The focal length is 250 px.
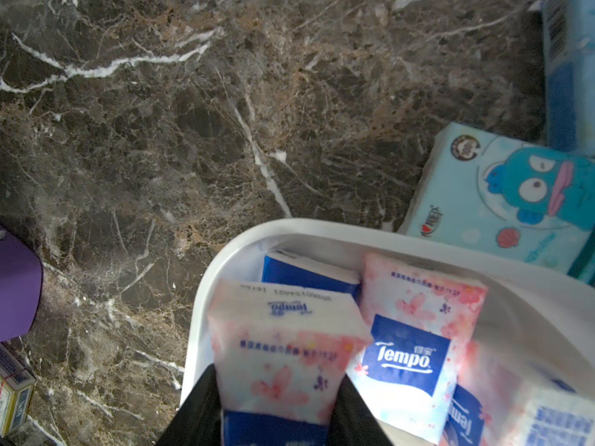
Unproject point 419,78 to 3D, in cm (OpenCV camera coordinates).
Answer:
(6.7, -7.5, 14.9)

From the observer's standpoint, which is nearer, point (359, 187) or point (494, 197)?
point (494, 197)

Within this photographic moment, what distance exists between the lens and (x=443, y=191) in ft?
0.401

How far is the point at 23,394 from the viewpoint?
22.3cm

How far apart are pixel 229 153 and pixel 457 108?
0.451ft

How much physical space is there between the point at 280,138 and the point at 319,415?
0.465 ft

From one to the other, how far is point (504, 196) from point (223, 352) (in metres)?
0.128

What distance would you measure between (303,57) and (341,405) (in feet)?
0.562

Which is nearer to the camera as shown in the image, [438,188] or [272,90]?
[438,188]

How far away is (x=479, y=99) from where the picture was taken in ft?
0.474

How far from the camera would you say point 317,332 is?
0.071m

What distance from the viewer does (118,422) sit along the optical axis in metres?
0.210

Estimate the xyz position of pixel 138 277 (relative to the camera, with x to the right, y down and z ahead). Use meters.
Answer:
(-0.135, 0.043, 0.197)

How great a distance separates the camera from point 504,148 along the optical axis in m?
0.119

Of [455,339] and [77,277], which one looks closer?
[455,339]

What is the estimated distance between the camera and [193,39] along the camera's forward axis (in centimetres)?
17.7

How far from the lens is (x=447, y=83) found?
147mm
